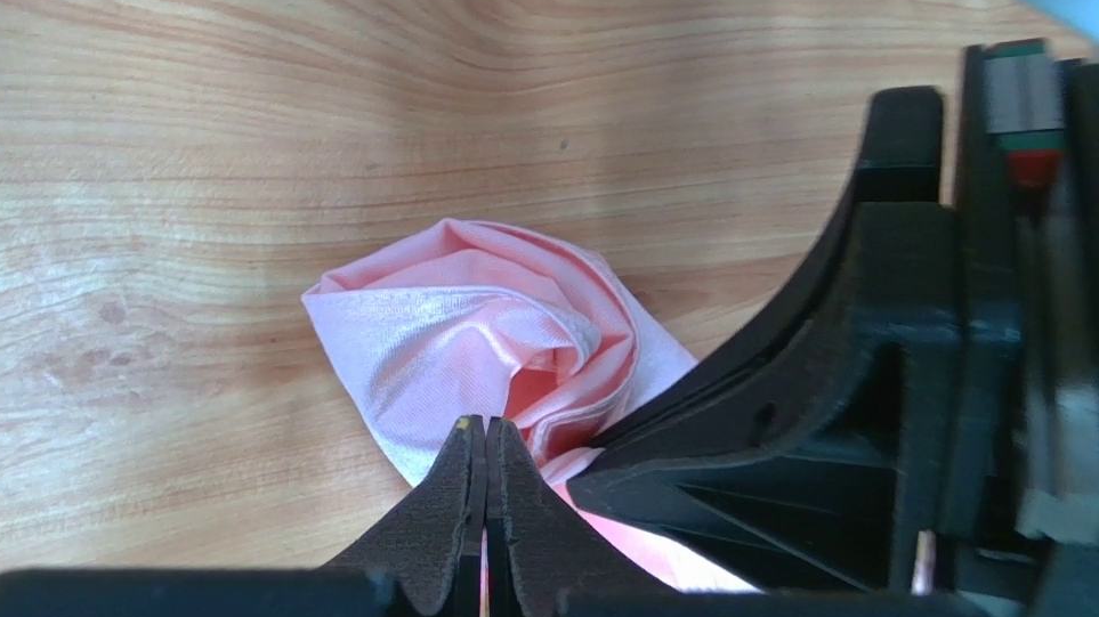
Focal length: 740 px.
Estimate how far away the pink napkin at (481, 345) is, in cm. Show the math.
True size: about 7.2 cm
Opposite edges: (390, 246), (589, 461)
Apparent size = sqrt((589 - 390)^2 + (461 - 246)^2) = 293 px
Depth = focal length * true size / apparent size = 740 * 7.2 / 293 = 18.2 cm
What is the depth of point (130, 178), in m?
0.170
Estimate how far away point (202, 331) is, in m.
0.182
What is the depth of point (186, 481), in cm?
18.8
